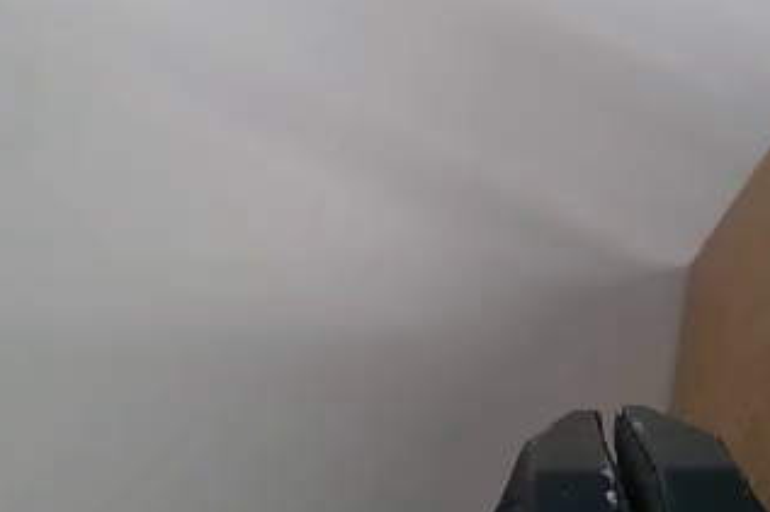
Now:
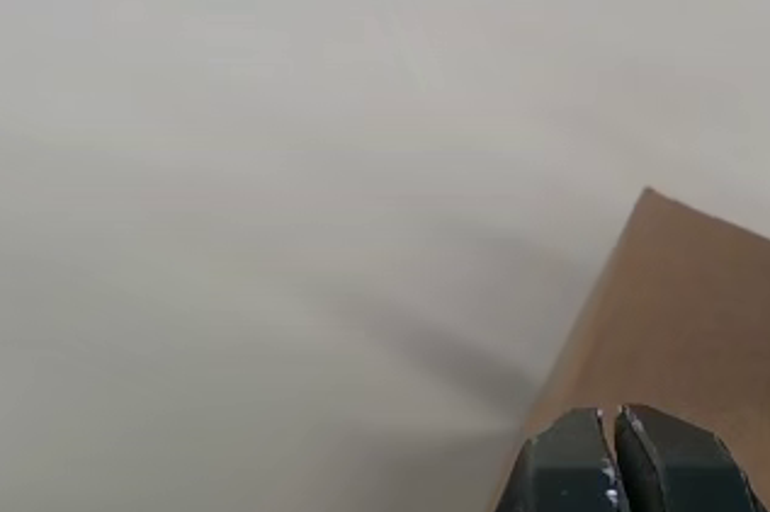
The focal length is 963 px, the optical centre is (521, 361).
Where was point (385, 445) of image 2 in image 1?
[529, 291]
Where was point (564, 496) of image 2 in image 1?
on the gripper
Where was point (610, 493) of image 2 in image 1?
on the gripper
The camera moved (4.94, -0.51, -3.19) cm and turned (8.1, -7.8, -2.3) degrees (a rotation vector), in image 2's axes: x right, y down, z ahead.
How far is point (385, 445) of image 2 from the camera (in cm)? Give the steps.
Same point in image 1: (529, 291)
Lens distortion: small
Without the rotation = (529, 291) rotated by (-8.1, 7.8, 2.3) degrees = (661, 431)
Disparity in x = 661 - 385 = 276 px
Pixels from centre = 661 - 521 = 140 px
Depth = (focal length * move right - pixels from centre * move ahead) / disparity = (963 * 4.94 - 140 * (-3.19)) / 276 = (4757.22 - (-446.6)) / 276 = 5203.82 / 276 = 18.9 cm
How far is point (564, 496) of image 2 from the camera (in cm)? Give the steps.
Same point in image 1: it moves with the camera, so can't triangulate
Depth ≈ 7.3 cm
